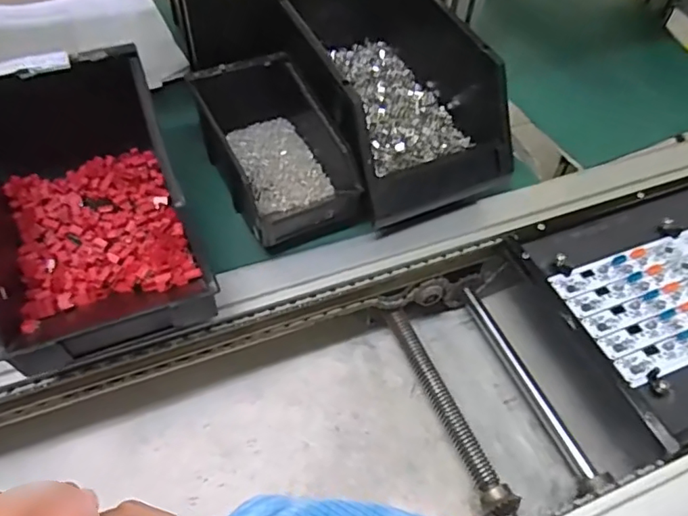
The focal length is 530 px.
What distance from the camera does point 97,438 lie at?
49.1 centimetres

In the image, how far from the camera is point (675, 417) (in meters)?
0.407

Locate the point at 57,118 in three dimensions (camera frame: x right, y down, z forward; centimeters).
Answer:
(-34.0, -16.4, 64.9)

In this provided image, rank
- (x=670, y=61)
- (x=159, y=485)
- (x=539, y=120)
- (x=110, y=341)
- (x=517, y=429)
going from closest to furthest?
(x=110, y=341) < (x=159, y=485) < (x=517, y=429) < (x=539, y=120) < (x=670, y=61)

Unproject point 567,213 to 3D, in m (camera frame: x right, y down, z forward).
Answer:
(0.225, -0.044, 0.540)

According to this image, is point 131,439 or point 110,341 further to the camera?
point 131,439

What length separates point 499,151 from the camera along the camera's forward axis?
20.28 inches

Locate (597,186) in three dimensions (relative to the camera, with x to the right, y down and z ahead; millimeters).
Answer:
(267, -74, 566)

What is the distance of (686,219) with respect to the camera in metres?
0.541

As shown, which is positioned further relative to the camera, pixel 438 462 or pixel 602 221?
pixel 602 221

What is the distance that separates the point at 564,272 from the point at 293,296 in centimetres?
25.4

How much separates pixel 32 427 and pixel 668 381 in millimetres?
567

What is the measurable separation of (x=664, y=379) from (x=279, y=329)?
33.0 cm

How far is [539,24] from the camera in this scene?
76.7 cm

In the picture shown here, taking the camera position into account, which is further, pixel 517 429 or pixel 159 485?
pixel 517 429

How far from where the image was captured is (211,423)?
1.639 feet

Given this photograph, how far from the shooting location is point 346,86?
0.452 metres

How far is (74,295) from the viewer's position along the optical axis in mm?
438

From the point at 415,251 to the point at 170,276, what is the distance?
22.3 cm

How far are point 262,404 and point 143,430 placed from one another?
0.114 metres

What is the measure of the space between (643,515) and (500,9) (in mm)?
666

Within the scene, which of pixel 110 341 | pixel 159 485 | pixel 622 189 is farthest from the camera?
pixel 622 189

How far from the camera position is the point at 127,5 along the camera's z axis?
2.322 ft
